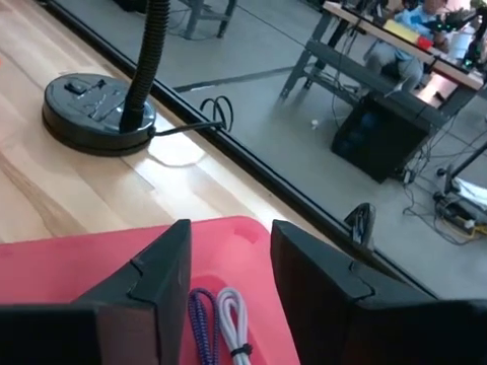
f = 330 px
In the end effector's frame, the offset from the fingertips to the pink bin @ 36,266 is 0.111 meters left, 0.060 meters down and 0.067 meters forward.
